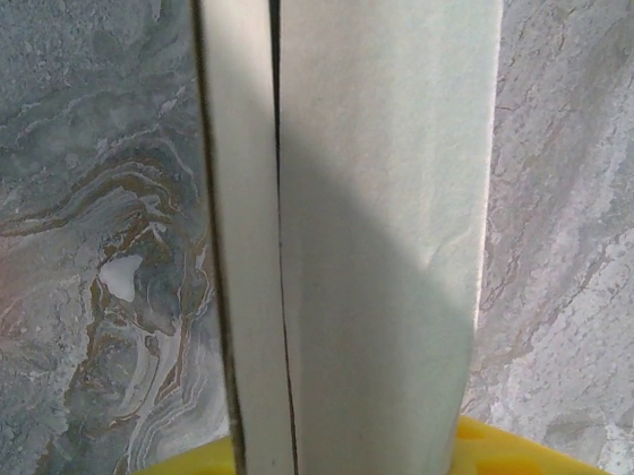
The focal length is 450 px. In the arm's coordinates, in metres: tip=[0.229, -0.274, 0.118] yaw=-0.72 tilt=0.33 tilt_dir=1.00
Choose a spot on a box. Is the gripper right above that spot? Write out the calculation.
Box: pixel (374, 260)
Spot straight below the gripper: (361, 439)
Gap right in the image ~ 0.004 m
Gap up in the image ~ 0.041 m
Image right, in the arm's axes = (cos(yaw), sin(yaw)) = (cos(-0.72), sin(-0.72)) = (0.752, -0.659)
Image up, in the arm's axes = (-sin(yaw), cos(yaw)) = (0.659, 0.752)
Move = gap right * image right + gap up * image up = 0.004 * (0.752, -0.659) + 0.041 * (0.659, 0.752) = (0.030, 0.028) m
New position = tip + move = (0.229, -0.274) + (0.030, 0.028) = (0.259, -0.246) m
Length of the move = sqrt(0.030**2 + 0.028**2) = 0.041 m
Lined up (within 0.02 m)? 0.041 >= 0.02, so no
